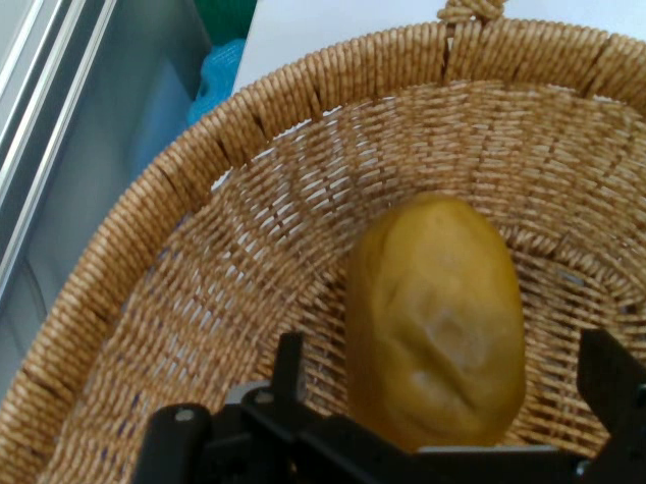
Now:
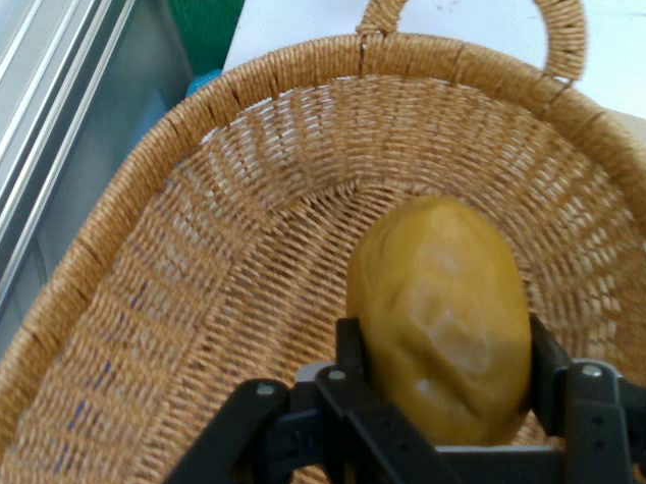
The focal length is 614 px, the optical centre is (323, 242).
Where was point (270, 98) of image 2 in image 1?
[309, 120]
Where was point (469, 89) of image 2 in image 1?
[610, 101]
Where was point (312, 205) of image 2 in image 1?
hidden
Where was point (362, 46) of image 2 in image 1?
[447, 41]
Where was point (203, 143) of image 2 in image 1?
[212, 191]
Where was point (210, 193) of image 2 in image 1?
[226, 254]
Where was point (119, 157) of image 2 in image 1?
[126, 148]
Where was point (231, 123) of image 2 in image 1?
[253, 159]
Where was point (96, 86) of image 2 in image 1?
[87, 73]
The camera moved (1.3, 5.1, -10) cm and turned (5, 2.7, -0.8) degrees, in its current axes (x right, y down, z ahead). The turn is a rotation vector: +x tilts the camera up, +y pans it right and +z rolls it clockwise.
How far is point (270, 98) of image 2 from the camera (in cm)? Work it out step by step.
In image 1: (309, 120)
Lens distortion: small
With the camera's turn undone = (309, 120) rotated by (-5, -2.7, 0.8) degrees = (282, 174)
Shift in y = 174 - 98 = 76 px
Pixels from centre = 174 - 242 = -68 px
Depth = (focal length · move down - pixels from centre · move ahead) / shift = (614 · 5.1 - (-68) · (-10)) / 76 = (3131.4 - 680) / 76 = 2451.4 / 76 = 32.3 cm
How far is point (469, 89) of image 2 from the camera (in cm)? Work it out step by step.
In image 1: (610, 101)
Lens distortion: small
With the camera's turn undone = (610, 101) rotated by (-5, -2.7, 0.8) degrees = (573, 162)
Shift in x = 573 - 469 = 104 px
Pixels from centre = 573 - 323 = 250 px
Depth = (focal length · move right - pixels from centre · move ahead) / shift = (614 · 1.3 - 250 · (-10)) / 104 = (798.2 - (-2500)) / 104 = 3298.2 / 104 = 31.7 cm
